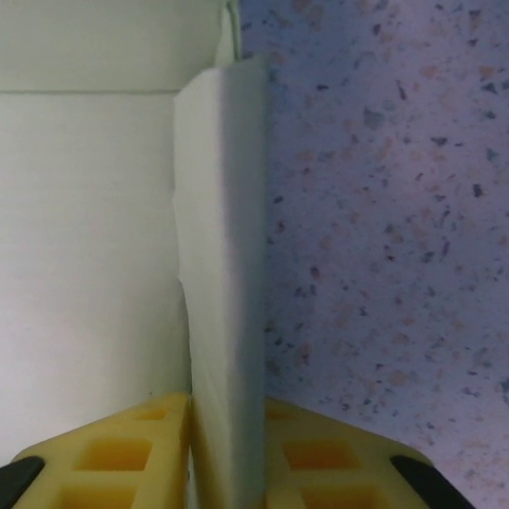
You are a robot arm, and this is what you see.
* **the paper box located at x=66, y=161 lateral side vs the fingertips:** Left.
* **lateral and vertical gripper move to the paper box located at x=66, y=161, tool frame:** Left by 1.1 inches, up by 2.1 inches.
